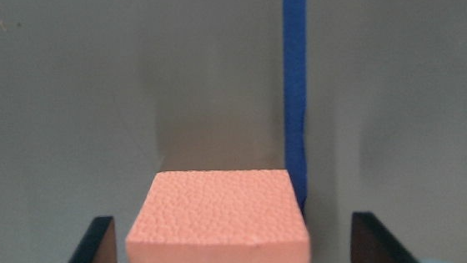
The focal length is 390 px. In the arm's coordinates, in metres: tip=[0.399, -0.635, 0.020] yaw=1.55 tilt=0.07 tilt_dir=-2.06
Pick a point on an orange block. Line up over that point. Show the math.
Orange block: pixel (213, 226)
Going straight down, the gripper lands at: (230, 223)
Gap right in the image ≈ -0.005 m
Gap up in the image ≈ 0.012 m
Image right, in the arm's axes = (cos(yaw), sin(yaw)) = (cos(1.55), sin(1.55)) = (0.021, 1.000)
Image up, in the arm's axes = (-sin(yaw), cos(yaw)) = (-1.000, 0.021)
Move = gap right × image right + gap up × image up = -0.005 × (0.021, 1.000) + 0.012 × (-1.000, 0.021) = (-0.012, -0.005) m
Goal = tip + move = (0.399, -0.635) + (-0.012, -0.005) = (0.387, -0.640) m
Length of the move = √((-0.012)² + (-0.005)²) = 0.013 m
Lined up to begin with (within 0.02 m)? 0.013 < 0.02, so yes
